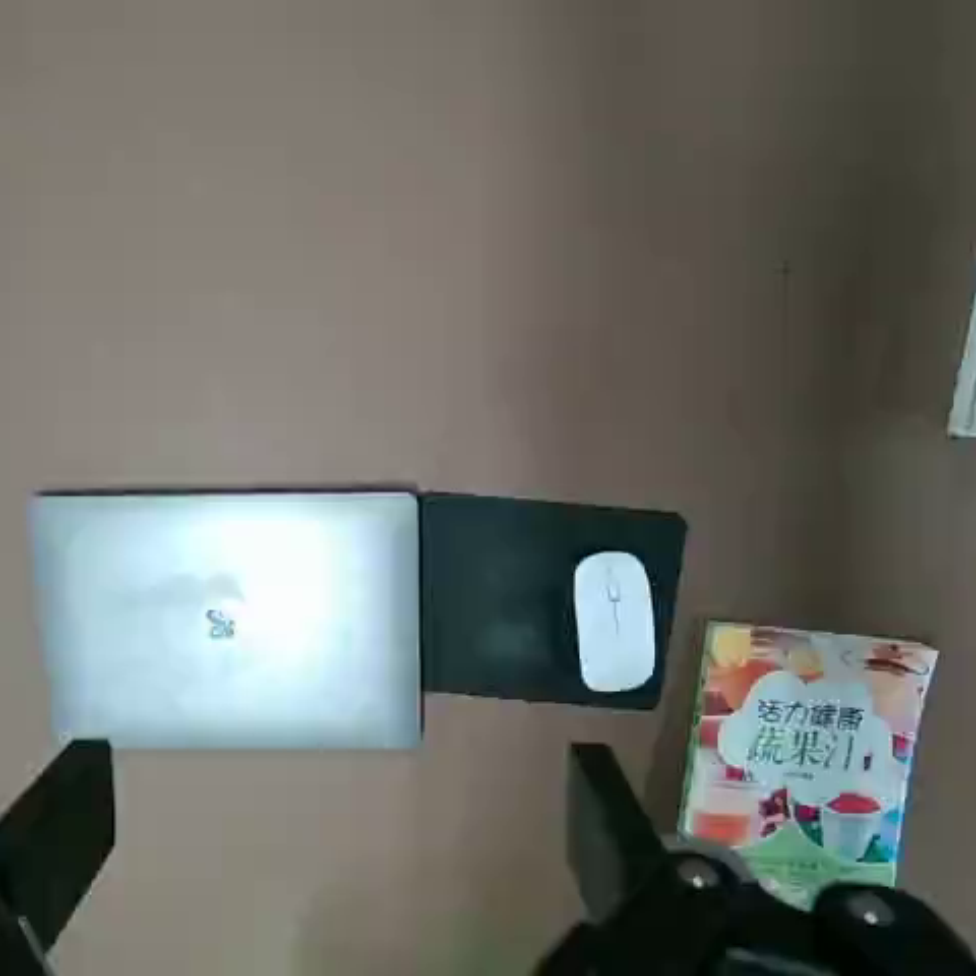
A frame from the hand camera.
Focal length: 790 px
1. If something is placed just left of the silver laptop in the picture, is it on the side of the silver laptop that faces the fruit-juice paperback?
no
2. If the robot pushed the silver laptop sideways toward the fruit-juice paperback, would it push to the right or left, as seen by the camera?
right
